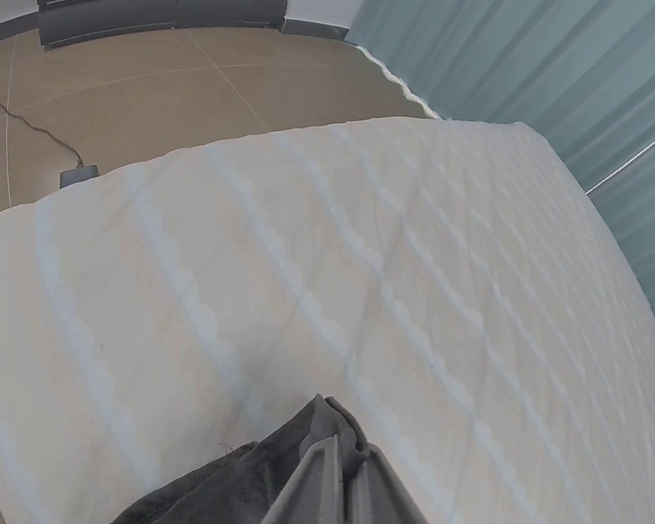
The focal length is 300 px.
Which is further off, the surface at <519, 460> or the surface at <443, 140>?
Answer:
The surface at <443, 140>.
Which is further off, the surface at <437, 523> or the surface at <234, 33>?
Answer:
The surface at <234, 33>.
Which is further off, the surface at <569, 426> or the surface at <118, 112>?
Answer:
The surface at <118, 112>.
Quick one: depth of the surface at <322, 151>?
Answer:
31.2 centimeters.
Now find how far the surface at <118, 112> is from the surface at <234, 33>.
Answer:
83.4 centimeters.
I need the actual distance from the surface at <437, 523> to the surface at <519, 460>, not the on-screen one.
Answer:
12.2 centimeters.
